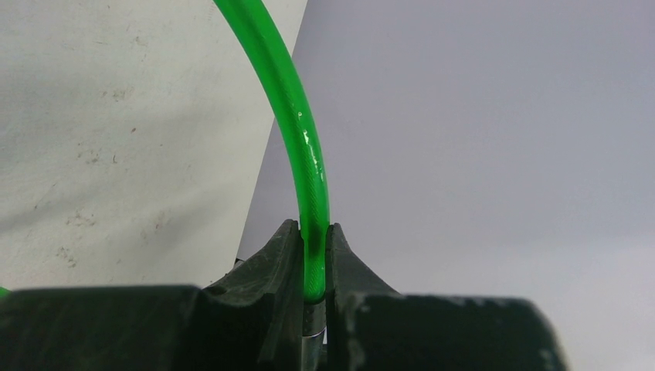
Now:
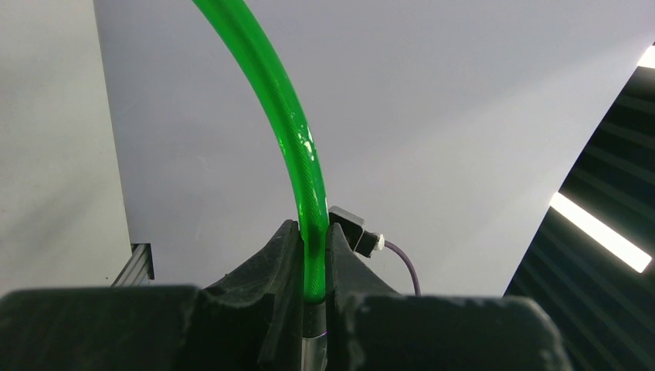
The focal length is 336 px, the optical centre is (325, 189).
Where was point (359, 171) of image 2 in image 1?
[461, 264]
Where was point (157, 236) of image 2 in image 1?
hidden
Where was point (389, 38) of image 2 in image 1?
[532, 149]
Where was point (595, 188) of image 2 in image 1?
out of view
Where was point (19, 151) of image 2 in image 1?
[207, 164]
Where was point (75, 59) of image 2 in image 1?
[263, 103]
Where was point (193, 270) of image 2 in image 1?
hidden
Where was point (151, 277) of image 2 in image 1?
hidden
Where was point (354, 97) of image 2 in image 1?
[479, 192]
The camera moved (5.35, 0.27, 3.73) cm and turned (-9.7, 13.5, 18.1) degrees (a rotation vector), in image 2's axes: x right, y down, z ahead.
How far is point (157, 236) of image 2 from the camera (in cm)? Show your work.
Same point in image 1: hidden, so can't triangulate
Depth ≈ 67.8 cm
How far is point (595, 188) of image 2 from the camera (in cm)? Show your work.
Same point in image 1: out of view, so can't triangulate
Depth ≈ 202.3 cm
